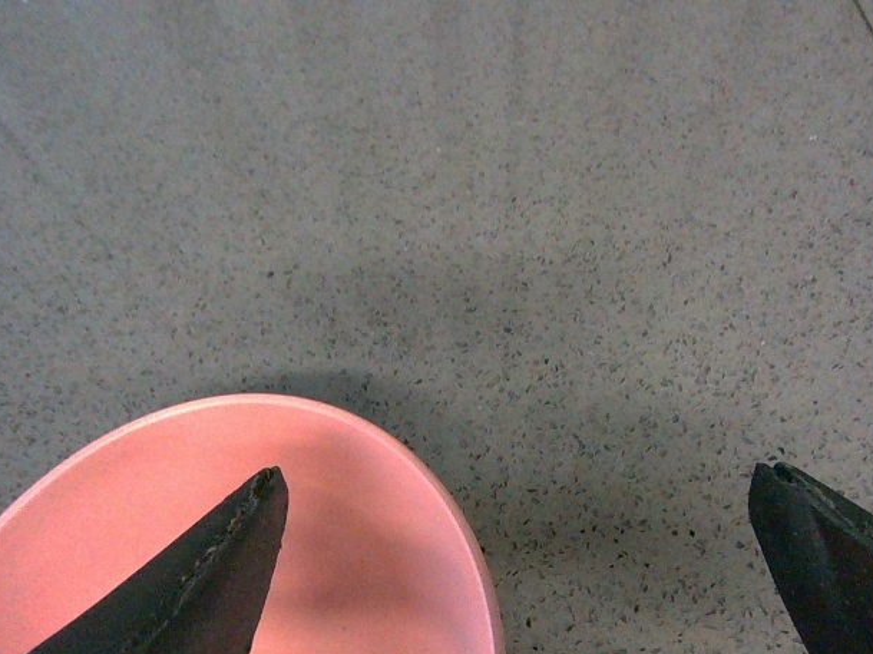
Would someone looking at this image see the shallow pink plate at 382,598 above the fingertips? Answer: No
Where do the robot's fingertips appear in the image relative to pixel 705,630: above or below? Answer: Above
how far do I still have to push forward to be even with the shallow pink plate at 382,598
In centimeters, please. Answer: 3.7 cm
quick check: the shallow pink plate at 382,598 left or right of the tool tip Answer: Left
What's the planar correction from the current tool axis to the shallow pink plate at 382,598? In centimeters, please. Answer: 3.0 cm to the left / 8.4 cm down
